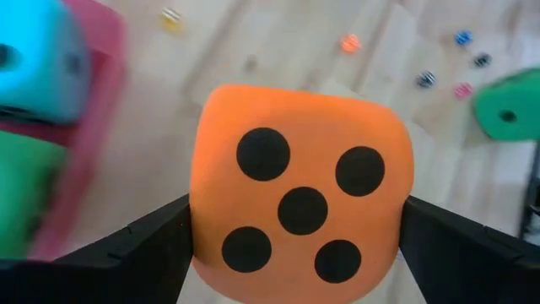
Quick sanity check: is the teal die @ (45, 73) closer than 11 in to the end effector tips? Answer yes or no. Yes.
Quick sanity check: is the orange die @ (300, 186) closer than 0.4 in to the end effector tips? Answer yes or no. No.
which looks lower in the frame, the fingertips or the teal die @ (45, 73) The fingertips.
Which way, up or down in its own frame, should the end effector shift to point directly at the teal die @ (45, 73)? Up.
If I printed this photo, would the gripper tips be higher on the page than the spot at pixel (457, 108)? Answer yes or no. No.
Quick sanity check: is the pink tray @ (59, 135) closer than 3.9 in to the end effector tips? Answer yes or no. No.
